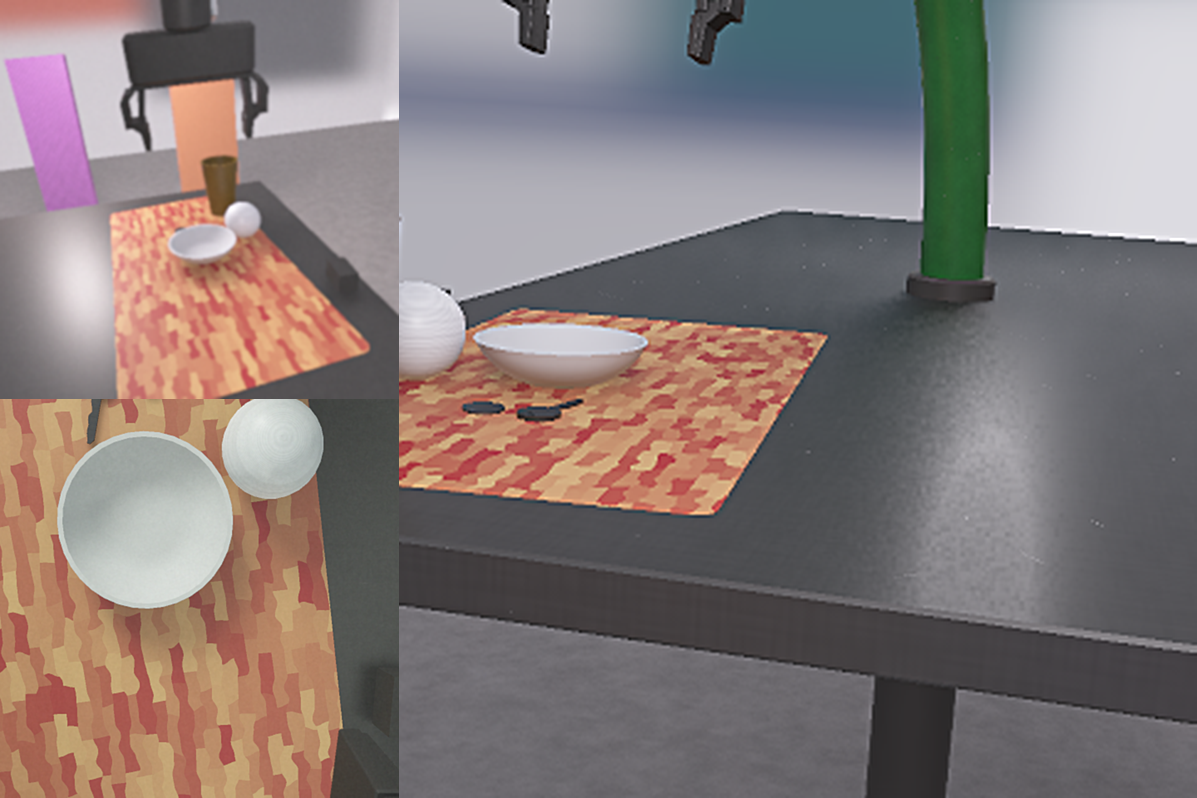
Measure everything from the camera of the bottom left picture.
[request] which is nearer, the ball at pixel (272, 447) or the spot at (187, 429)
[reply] The ball at pixel (272, 447)
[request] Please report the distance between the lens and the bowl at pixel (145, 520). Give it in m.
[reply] Approximately 0.319 m
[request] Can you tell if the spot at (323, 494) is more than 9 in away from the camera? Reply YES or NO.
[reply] YES
